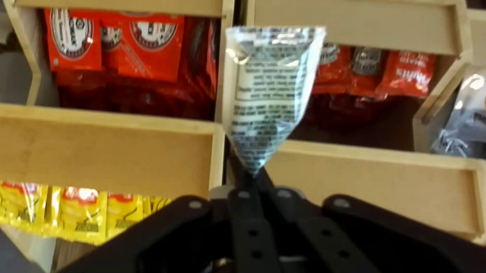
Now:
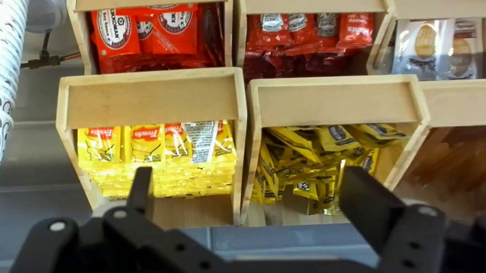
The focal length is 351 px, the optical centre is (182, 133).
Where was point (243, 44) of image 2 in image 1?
hidden
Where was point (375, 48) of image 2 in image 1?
[430, 100]
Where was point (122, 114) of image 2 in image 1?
[45, 169]
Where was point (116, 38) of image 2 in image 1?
[73, 45]
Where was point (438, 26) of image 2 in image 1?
out of view
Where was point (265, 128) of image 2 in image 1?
hidden
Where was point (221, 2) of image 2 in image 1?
[217, 18]
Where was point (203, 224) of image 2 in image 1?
out of view
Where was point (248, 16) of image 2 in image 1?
hidden
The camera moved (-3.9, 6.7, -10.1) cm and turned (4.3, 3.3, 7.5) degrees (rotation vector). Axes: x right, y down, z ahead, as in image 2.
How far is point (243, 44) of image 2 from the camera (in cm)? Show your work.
Same point in image 1: hidden, so can't triangulate
Estimated depth ≈ 37.6 cm
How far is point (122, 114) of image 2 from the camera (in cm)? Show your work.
Same point in image 1: (45, 169)
Lens distortion: small
With the camera's turn undone = (45, 169) rotated by (-4.3, -3.3, -7.5) degrees = (27, 217)
Disparity in y = 217 - 114 = 103 px
Pixels from centre = 217 - 133 = 84 px
Depth = (focal length × move down - pixels from centre × move ahead) / disparity = (351 × 6.7 - 84 × (-10.1)) / 103 = (2351.7 - (-848.4)) / 103 = 3200.1 / 103 = 31.1 cm
